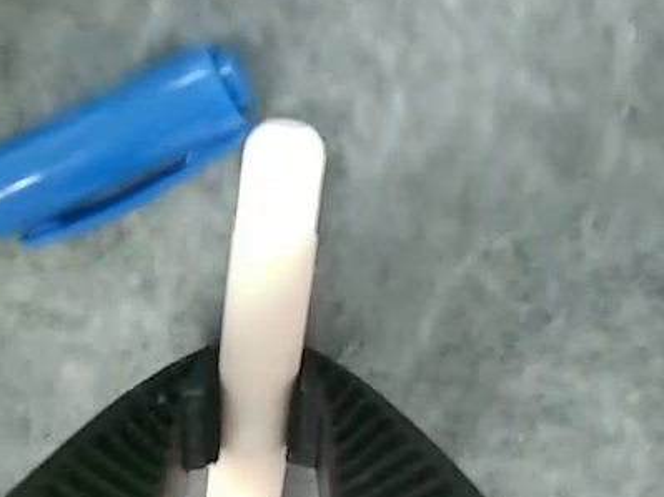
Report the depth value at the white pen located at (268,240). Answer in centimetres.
Roughly 10.3 cm.
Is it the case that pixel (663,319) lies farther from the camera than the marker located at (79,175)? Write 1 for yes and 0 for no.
1
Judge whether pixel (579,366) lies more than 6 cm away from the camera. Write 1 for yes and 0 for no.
1
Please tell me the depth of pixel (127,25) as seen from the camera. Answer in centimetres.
Estimated at 10.4 cm.
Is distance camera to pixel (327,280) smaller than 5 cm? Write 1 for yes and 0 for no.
0
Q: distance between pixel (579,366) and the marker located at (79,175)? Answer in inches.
3.2 in
